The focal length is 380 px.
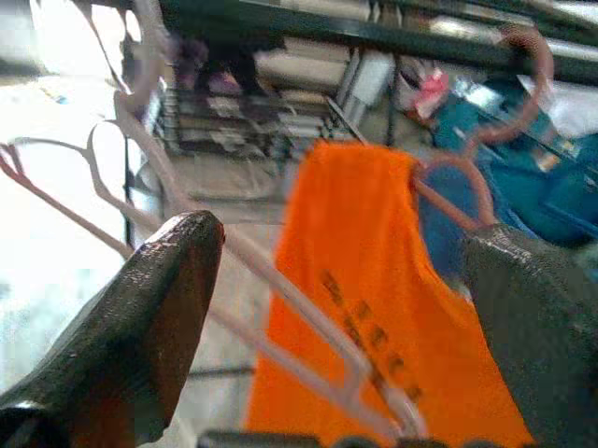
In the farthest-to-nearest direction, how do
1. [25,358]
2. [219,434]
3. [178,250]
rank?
[25,358]
[178,250]
[219,434]

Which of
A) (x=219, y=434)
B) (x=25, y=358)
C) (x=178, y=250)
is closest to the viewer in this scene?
(x=219, y=434)

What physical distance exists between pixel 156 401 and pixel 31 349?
1.001 metres

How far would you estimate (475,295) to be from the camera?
3.80 inches

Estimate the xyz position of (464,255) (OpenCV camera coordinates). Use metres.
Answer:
(0.044, 0.008, 0.100)

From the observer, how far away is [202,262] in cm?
8.8

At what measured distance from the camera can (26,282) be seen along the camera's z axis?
3.184ft

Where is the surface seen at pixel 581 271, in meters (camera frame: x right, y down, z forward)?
(0.054, 0.009, 0.072)

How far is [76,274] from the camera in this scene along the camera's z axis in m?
1.020

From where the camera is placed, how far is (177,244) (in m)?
0.079

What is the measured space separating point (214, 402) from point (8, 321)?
1.718ft

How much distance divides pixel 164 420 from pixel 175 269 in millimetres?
29

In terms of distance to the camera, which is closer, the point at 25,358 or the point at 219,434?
the point at 219,434

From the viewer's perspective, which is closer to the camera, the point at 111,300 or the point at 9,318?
the point at 111,300

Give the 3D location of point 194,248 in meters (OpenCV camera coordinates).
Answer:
(-0.023, 0.006, 0.084)

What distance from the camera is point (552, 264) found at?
0.241 feet

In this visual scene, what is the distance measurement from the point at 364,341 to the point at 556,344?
0.944ft

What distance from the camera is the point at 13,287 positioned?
3.122 feet

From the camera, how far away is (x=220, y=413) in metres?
0.829

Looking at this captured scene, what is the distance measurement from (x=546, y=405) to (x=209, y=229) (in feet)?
0.261

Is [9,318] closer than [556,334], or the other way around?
[556,334]

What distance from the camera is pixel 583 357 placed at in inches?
2.38

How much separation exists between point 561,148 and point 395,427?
2.745 ft
